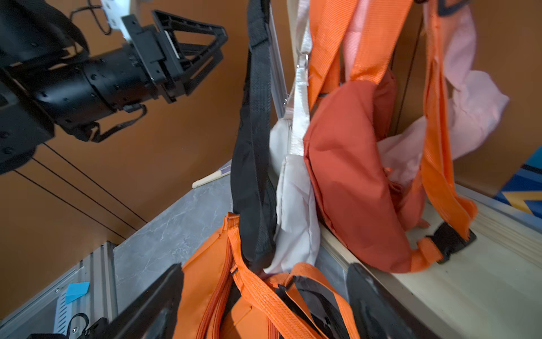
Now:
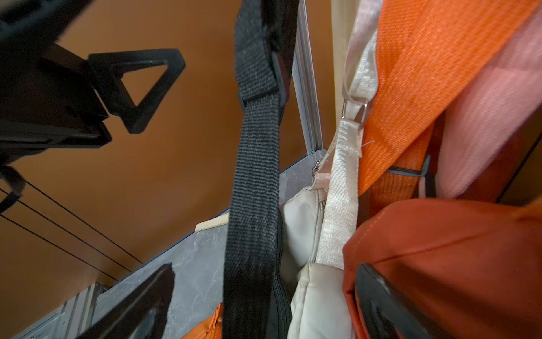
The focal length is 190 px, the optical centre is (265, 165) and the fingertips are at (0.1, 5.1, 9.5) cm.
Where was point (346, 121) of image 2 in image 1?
[300, 68]
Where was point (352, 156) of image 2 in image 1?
[304, 87]
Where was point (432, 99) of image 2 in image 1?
[332, 47]
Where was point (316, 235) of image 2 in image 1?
[288, 143]
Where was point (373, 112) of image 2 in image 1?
[311, 59]
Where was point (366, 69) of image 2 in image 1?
[307, 37]
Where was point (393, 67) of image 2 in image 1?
[317, 33]
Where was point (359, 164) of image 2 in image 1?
[307, 90]
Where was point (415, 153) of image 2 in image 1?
[333, 80]
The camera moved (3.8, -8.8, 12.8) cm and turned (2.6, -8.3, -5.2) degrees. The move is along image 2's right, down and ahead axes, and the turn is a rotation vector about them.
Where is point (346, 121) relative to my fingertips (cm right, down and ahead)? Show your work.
Match in image 1: (300, 68)
Lens distortion: small, but non-square pixels can throw off triangulation
Depth ≈ 16.8 cm
Right of the camera ≈ 7.2 cm
Down from the camera ≈ -3.6 cm
From the fingertips = (right, down, depth) - fingertips = (7.2, -3.6, 16.8) - (0.1, 5.1, 9.5) = (7.1, -8.7, 7.3) cm
If I closed now, would that point be between the fingertips? no
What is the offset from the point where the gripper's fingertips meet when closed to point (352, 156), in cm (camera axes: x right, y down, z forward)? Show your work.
Match in image 1: (304, 87)
Lens distortion: small, but non-square pixels can throw off triangulation
Depth ≈ 17.1 cm
Right of the camera = (x - centre x) · depth / focal length = (352 - 265) · 17.1 / 190 = 7.8 cm
Down from the camera = (y - centre y) · depth / focal length = (156 - 165) · 17.1 / 190 = -0.8 cm
From the fingertips = (right, down, depth) - fingertips = (7.8, -0.8, 17.1) - (0.1, 5.1, 9.5) = (7.7, -5.9, 7.6) cm
If I closed now, would that point be between the fingertips? no
